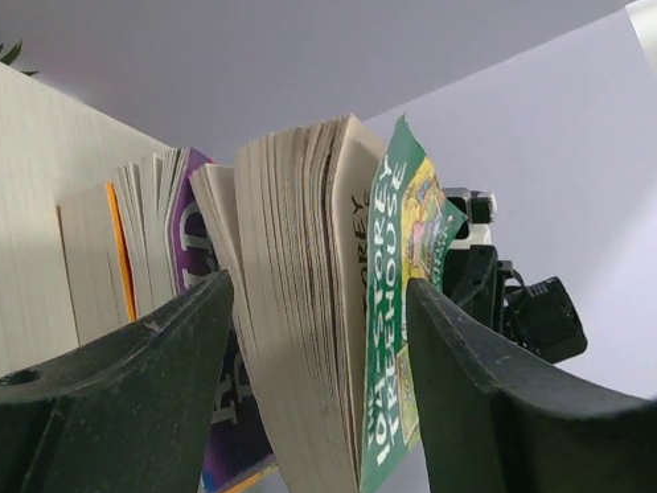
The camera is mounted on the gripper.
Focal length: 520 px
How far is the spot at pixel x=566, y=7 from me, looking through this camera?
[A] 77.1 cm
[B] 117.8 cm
[A]
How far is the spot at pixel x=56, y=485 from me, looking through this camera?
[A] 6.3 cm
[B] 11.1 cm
[A]
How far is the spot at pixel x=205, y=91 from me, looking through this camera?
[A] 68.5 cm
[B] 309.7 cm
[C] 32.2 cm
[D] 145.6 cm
[A]
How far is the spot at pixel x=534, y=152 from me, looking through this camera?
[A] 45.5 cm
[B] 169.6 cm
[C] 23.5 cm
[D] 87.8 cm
[D]
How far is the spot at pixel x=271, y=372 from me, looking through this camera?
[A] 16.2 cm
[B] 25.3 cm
[A]
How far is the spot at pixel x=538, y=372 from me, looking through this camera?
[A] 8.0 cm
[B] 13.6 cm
[A]
